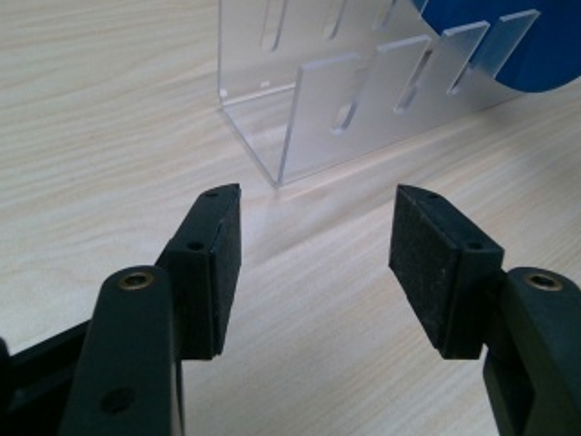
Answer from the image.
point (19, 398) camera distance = 6 cm
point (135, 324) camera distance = 6 cm
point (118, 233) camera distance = 17 cm
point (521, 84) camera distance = 22 cm
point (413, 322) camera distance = 16 cm
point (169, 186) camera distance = 19 cm
